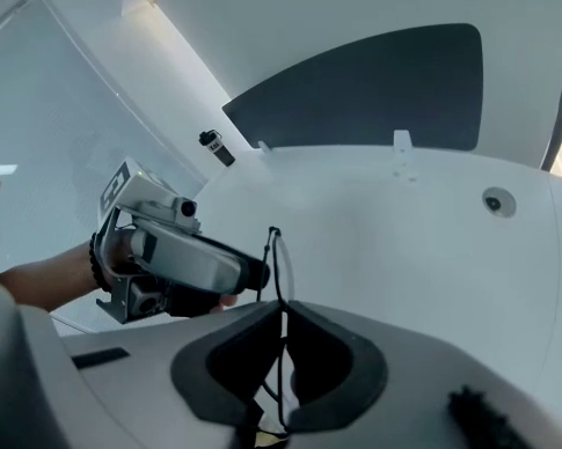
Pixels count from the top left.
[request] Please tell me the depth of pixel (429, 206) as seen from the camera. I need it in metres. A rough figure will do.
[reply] 0.25 m.
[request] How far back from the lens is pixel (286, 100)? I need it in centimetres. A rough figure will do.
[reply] 43 cm.
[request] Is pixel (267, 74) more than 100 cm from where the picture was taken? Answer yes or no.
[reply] No.
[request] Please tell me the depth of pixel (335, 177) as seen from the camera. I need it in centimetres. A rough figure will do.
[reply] 42 cm.
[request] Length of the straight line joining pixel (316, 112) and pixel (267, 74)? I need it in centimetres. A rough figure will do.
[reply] 29 cm.
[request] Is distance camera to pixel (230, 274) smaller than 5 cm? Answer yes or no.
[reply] No.
